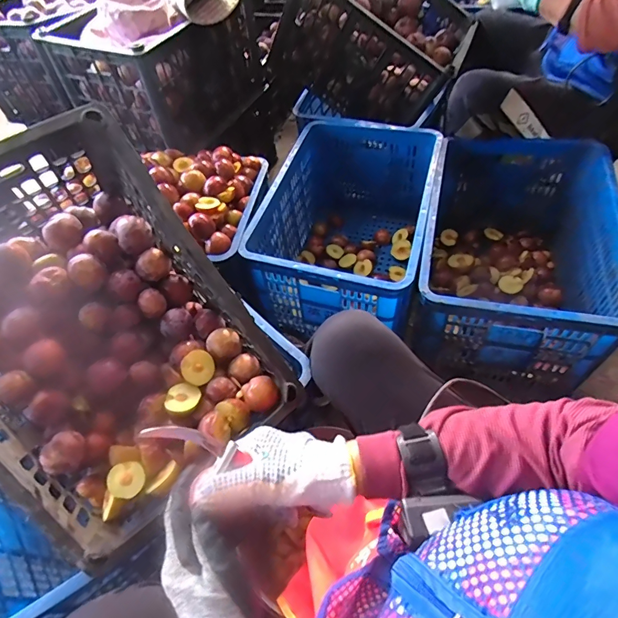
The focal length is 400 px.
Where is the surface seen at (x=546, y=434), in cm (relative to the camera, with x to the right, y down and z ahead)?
(19.9, 10.6, 33.7)

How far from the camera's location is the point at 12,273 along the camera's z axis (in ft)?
1.969

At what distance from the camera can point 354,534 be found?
0.520 metres

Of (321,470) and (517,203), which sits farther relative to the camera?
(517,203)

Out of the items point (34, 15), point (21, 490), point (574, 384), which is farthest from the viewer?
point (34, 15)

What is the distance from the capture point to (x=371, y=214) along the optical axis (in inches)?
51.28

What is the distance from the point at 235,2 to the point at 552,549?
122.5cm

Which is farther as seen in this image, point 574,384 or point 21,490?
point 574,384

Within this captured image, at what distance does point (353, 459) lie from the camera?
14.03 inches

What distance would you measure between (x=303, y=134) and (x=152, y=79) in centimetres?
39.2

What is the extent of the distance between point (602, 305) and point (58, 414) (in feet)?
3.225

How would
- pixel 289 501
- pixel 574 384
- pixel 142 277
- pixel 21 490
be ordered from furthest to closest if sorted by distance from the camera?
pixel 574 384 > pixel 142 277 > pixel 21 490 > pixel 289 501

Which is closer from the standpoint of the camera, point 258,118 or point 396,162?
point 396,162

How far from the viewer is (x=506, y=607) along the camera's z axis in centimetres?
22.1

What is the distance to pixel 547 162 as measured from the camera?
103.7cm

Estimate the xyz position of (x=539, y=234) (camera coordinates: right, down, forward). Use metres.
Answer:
(0.679, -0.218, 1.180)

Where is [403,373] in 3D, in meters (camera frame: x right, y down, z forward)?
(0.121, 0.082, 0.515)

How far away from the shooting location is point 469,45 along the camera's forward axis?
1093mm

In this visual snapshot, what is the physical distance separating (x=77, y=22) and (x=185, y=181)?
1.788 feet

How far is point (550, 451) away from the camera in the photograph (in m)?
0.332

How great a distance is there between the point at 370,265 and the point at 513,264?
1.270 ft

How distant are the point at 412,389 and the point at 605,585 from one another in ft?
1.077

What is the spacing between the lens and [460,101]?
93.2 centimetres
